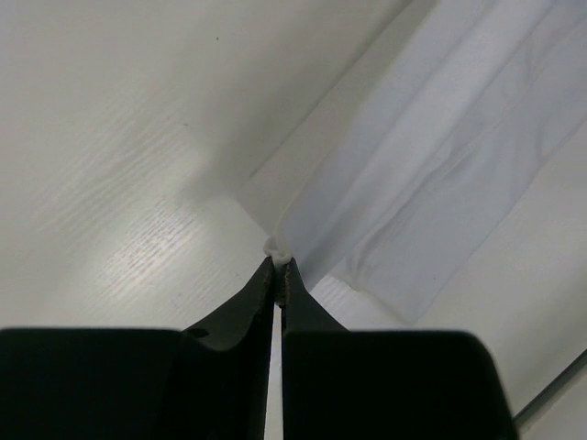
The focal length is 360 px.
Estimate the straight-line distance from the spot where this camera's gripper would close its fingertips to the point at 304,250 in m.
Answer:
0.015

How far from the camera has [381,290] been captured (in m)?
0.308

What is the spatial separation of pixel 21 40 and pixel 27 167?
0.083 metres

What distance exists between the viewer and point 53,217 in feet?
0.842

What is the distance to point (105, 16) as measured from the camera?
0.240 m

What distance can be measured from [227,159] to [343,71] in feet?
0.361

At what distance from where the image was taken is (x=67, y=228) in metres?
0.259

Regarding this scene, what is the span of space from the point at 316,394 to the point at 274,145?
0.833ft

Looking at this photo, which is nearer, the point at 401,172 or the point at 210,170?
the point at 401,172

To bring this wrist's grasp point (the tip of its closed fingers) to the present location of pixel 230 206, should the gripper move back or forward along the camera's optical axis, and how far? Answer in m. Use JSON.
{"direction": "forward", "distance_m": 0.126}

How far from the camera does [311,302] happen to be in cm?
9.7

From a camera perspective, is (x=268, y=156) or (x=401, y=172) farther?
(x=268, y=156)

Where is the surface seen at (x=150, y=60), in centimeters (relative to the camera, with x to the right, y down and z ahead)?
(-10.0, -11.3, 24.9)

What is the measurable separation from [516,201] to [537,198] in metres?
0.021

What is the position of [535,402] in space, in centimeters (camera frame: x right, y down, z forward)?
(24.4, 18.1, 36.0)

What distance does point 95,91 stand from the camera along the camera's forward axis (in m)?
0.247

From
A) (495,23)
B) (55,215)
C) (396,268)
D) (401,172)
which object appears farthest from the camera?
(396,268)

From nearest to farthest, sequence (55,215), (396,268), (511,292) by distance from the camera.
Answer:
1. (55,215)
2. (396,268)
3. (511,292)

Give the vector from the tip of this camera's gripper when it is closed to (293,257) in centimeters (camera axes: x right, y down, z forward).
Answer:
(0.6, -0.3, 0.1)

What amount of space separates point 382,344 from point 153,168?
0.850ft

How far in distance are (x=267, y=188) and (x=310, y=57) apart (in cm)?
10.2

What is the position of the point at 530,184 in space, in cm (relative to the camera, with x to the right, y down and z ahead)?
(21.0, -3.4, 31.5)

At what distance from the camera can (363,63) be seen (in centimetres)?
27.3

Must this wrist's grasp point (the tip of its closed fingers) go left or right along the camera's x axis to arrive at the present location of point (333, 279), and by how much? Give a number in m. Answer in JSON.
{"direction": "right", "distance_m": 0.039}

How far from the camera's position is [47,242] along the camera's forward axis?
10.18 inches

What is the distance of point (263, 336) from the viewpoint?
71mm

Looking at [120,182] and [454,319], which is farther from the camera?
[454,319]
